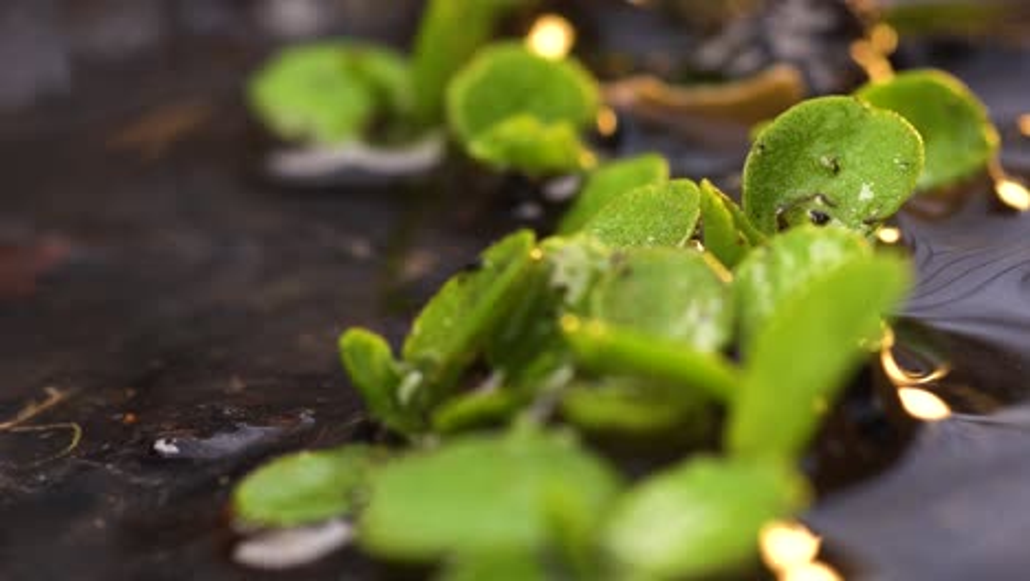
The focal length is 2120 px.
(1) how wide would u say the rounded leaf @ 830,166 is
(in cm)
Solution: It measures about 1.2 centimetres.
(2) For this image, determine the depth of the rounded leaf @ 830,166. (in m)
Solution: About 0.138 metres.
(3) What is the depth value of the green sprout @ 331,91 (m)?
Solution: Maybe 0.202 metres.
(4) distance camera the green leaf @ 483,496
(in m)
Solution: Maybe 0.108 metres.
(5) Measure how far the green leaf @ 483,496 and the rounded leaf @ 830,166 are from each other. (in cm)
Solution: About 4.1 centimetres apart.
